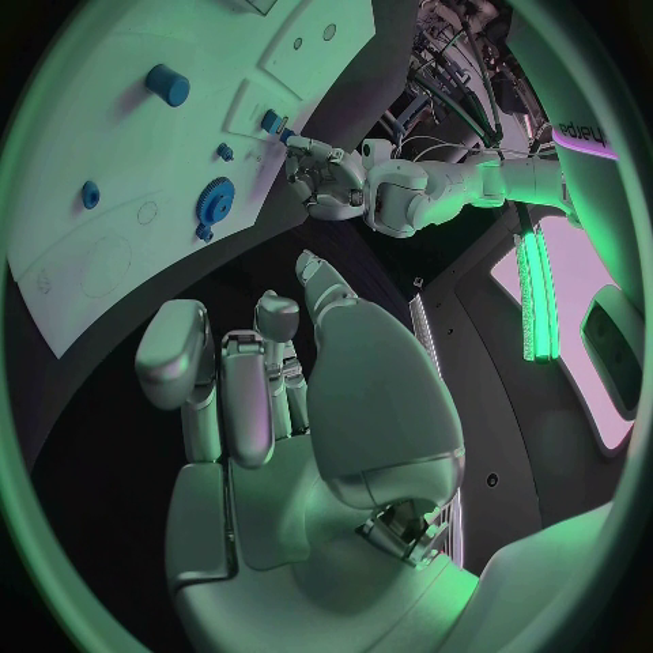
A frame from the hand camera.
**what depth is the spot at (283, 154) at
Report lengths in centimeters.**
about 27.3 centimetres

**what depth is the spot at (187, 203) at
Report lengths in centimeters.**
about 17.0 centimetres

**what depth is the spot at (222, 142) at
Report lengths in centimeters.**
about 15.0 centimetres

